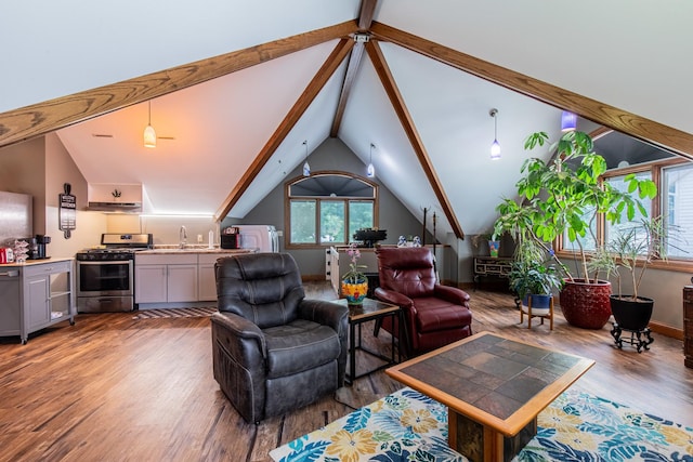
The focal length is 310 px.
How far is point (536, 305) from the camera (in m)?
3.941
